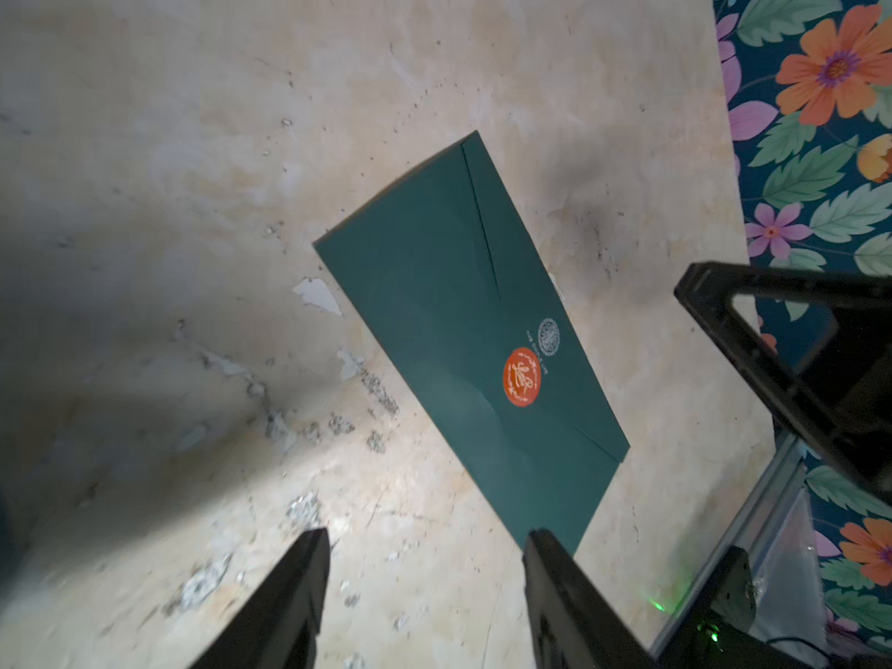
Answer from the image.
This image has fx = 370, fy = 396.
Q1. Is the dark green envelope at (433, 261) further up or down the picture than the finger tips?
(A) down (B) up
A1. B

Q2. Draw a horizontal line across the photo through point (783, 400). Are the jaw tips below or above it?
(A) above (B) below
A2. B

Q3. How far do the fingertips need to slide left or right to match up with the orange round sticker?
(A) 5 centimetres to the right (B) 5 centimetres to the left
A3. A

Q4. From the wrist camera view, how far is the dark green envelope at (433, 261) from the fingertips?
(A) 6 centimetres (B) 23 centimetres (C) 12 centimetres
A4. C

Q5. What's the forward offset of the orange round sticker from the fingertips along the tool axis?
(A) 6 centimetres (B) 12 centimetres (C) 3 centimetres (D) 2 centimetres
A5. B

